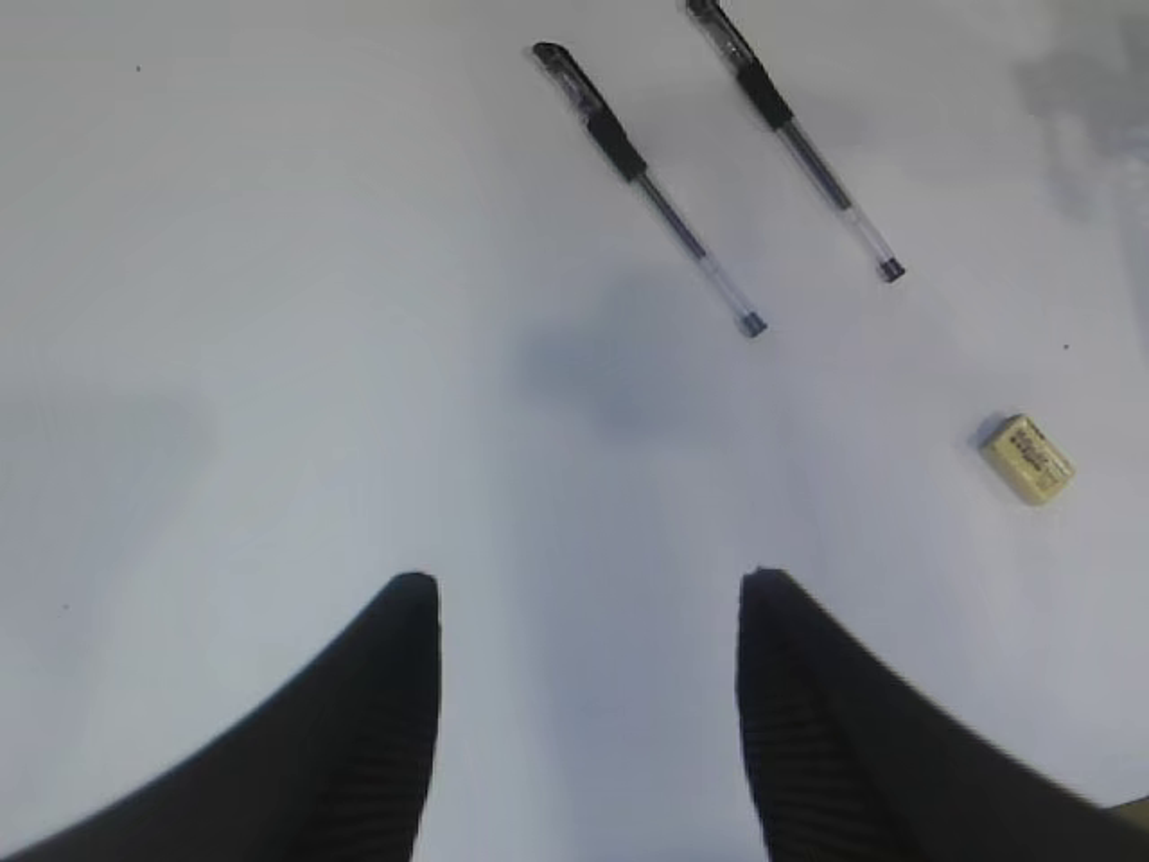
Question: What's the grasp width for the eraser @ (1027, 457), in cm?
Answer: 2.3 centimetres

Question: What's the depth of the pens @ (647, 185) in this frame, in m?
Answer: 0.367 metres

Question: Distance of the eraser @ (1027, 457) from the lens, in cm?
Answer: 36.6 centimetres

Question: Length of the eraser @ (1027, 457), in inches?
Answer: 1.4 inches

